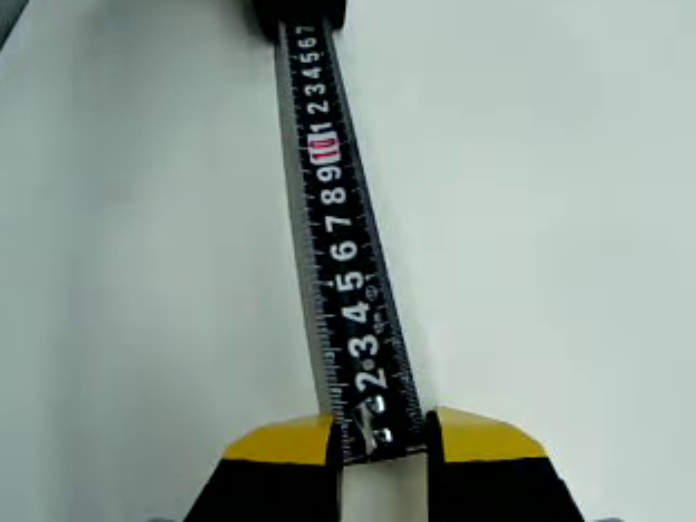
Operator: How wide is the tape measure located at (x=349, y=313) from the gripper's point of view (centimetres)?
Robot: about 2.4 centimetres
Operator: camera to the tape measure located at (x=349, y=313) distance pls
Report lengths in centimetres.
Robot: about 13.6 centimetres
